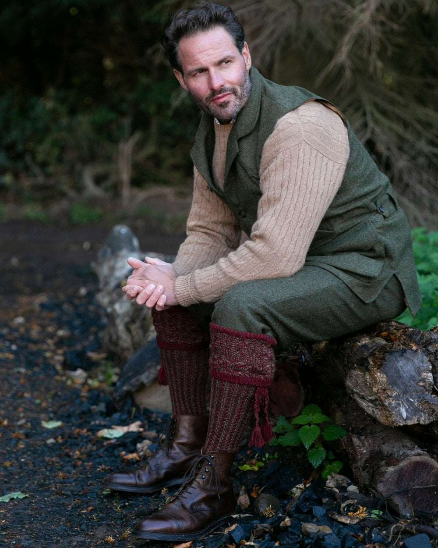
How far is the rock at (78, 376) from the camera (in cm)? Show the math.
Opposite edges: (67, 373), (87, 373)
Real size ≈ 12.9 cm
Size in pixels = 87 − 67 = 20 px
Focal length ≈ 660 px
Distance from the camera = focal length × real size ÷ size in pixels = 660 × 12.9 ÷ 20 = 425.7 cm
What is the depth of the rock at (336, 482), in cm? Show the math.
Opposite edges: (327, 476), (351, 484)
Real size ≈ 9.3 cm
Size in pixels = √((351 − 327)² + (484 − 476)²) = 25 px
Distance from the camera = focal length × real size ÷ size in pixels = 660 × 9.3 ÷ 25 = 245.5 cm
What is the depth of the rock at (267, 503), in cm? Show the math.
Opposite edges: (253, 505), (280, 505)
Real size ≈ 9.9 cm
Size in pixels = 280 − 253 = 27 px
Distance from the camera = focal length × real size ÷ size in pixels = 660 × 9.9 ÷ 27 = 242.0 cm
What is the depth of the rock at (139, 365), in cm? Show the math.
Opposite edges: (113, 396), (159, 353)
Real size ≈ 34.7 cm
Size in pixels = √((159 − 113)² + (396 − 353)²) = 63 px
Distance from the camera = focal length × real size ÷ size in pixels = 660 × 34.7 ÷ 63 = 363.5 cm
